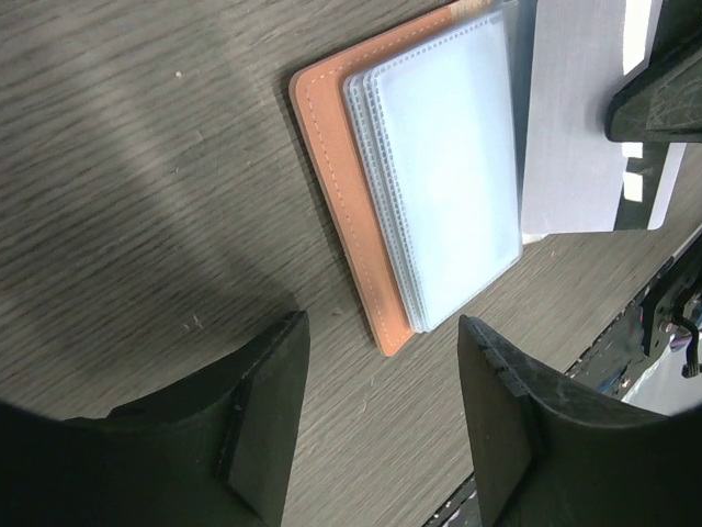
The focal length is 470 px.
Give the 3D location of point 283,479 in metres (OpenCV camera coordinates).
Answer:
(-0.016, 0.052, 0.115)

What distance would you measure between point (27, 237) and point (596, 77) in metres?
0.161

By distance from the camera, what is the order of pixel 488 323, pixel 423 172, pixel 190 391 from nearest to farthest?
pixel 190 391 < pixel 423 172 < pixel 488 323

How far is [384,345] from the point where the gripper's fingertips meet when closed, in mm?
27

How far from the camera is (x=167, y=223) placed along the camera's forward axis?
11.9 cm

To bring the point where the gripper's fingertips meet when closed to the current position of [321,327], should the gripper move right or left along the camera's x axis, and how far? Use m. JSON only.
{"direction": "left", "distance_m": 0.019}

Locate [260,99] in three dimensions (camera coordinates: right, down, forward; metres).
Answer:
(-0.022, -0.041, 0.120)

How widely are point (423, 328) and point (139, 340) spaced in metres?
0.095

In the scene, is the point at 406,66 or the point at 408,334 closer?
the point at 406,66

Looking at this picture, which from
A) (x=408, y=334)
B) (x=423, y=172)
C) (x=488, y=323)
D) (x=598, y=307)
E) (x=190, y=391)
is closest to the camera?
(x=190, y=391)

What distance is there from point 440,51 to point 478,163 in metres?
0.041

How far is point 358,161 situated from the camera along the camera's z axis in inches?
5.51

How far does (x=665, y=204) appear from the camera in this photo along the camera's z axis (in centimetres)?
16.6

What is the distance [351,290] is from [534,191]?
78 mm

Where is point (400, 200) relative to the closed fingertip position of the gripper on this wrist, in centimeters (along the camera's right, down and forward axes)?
(0.7, -3.9, 0.0)

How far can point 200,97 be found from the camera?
112mm

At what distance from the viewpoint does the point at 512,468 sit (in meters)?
0.079

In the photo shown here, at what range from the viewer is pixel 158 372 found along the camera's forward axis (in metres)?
0.132

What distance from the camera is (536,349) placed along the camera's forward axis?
0.263 meters

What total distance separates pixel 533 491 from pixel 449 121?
111 mm

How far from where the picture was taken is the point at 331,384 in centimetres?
17.3

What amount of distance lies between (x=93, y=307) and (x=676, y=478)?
0.118m

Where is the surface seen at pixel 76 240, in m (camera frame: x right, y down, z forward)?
(-0.060, -0.005, 0.109)

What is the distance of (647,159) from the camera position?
6.16 inches

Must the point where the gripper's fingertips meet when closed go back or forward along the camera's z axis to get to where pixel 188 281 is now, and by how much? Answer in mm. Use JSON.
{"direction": "back", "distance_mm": 22}

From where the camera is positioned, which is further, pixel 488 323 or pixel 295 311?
pixel 488 323

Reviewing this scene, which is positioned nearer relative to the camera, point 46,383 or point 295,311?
point 46,383
